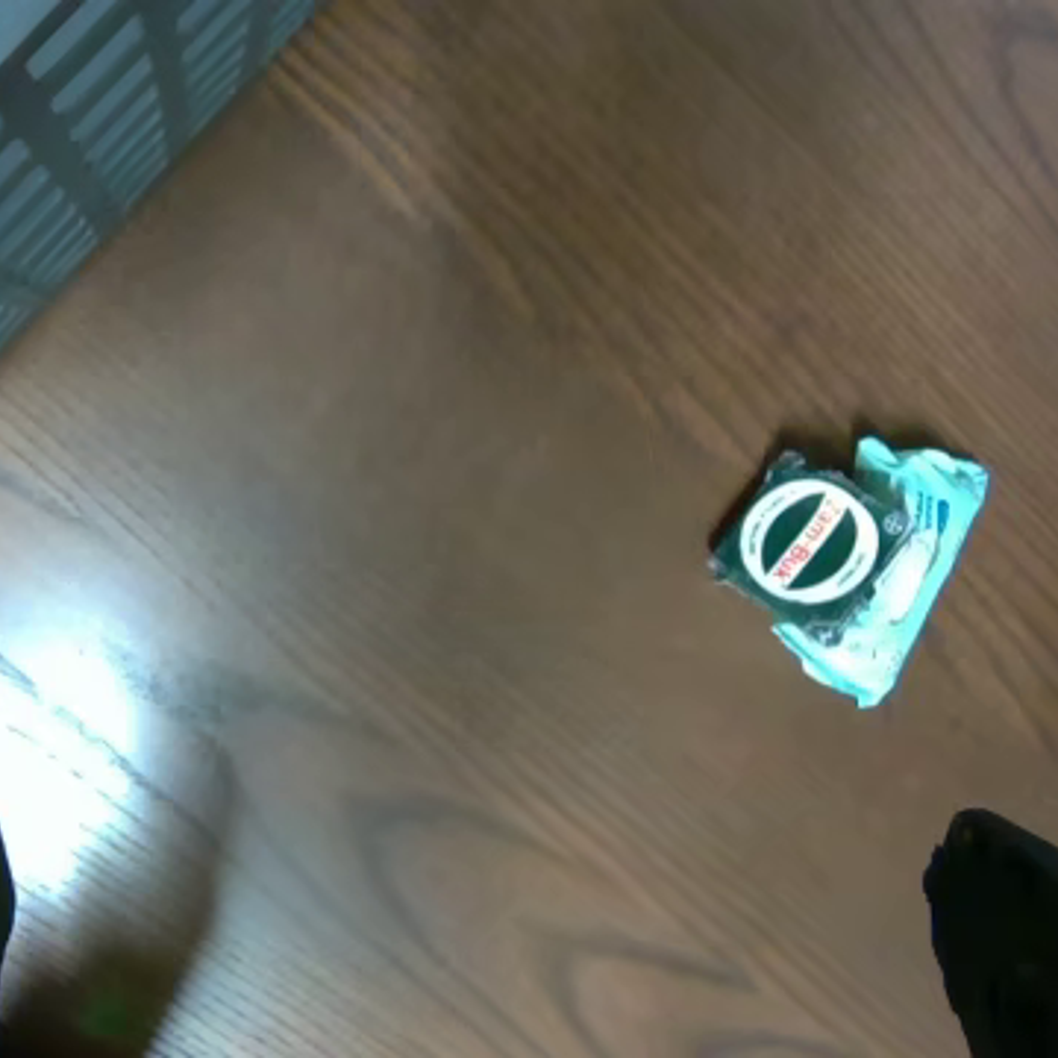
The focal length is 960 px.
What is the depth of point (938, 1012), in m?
0.49
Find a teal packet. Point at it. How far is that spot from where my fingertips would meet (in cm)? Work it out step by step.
Where the fingertips would meet: pixel (452, 868), depth ≈ 9.5 cm
Teal packet: pixel (883, 530), depth ≈ 41.4 cm
Ahead = object depth - fingertip depth = 41.4 - 9.5 = 31.9 cm
Right of the fingertips ≈ 18.4 cm
Down from the fingertips ≈ -3.4 cm
Straight-line distance = sqrt(ahead^2 + right^2 + down^2) = sqrt(31.9^2 + 18.4^2 + (-3.4)^2) = 37.0 cm
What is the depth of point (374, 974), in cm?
42.8
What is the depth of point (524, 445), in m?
0.42
